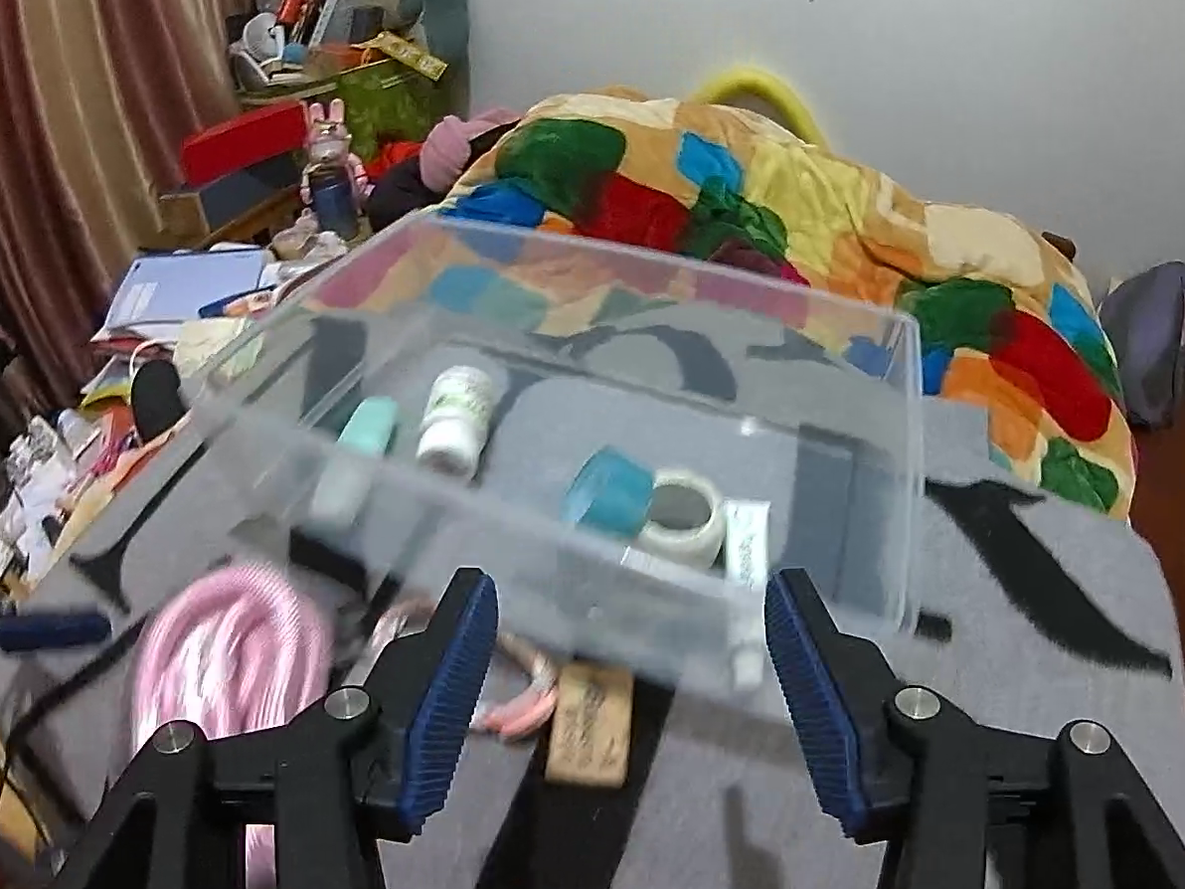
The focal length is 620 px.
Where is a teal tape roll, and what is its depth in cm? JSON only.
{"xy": [606, 492], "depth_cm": 21.1}
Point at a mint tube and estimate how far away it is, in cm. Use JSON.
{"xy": [368, 426], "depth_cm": 26.4}
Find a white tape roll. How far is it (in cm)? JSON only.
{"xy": [686, 520], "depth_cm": 22.7}
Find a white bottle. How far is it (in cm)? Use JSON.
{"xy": [457, 421], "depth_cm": 24.7}
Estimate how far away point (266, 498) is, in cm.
22.5
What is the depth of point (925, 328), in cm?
63.0
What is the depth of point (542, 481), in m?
0.26
